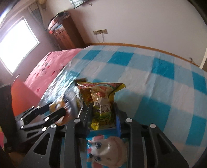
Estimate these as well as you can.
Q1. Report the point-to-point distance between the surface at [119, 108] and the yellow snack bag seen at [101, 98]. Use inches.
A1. 2.0

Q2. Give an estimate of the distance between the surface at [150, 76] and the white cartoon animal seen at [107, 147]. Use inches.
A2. 5.7

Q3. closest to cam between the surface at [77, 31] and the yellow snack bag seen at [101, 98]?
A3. yellow snack bag seen at [101, 98]

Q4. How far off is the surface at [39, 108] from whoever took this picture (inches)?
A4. 5.6

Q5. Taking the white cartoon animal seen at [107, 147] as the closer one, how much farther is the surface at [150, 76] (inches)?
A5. 2.8

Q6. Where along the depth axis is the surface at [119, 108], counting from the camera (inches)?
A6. 5.1

